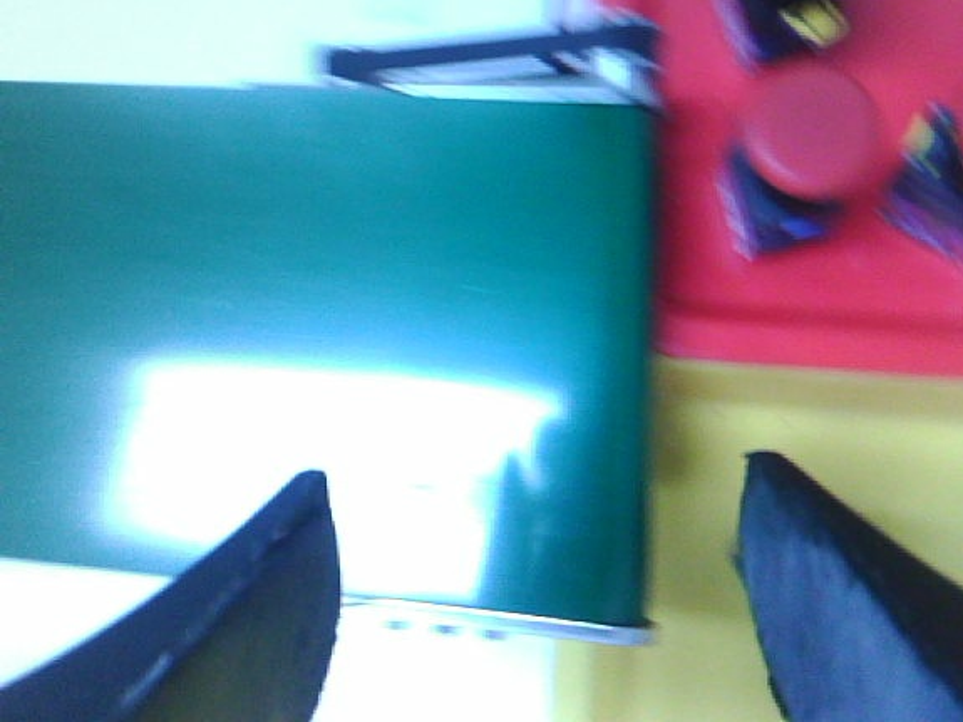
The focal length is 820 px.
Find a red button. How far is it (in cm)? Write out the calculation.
Position in the image: (809, 134)
Edges: (752, 102), (875, 163)
Span in the image = sqrt((875 - 752)**2 + (163 - 102)**2) = 137 px
Physical span ~ 3.8 cm
Distance from the camera = focal length * physical span / span in the image = 820 * 3.8 / 137 = 22.7 cm
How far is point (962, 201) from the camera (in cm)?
26.4
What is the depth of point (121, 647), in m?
0.073
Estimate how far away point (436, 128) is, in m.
0.253
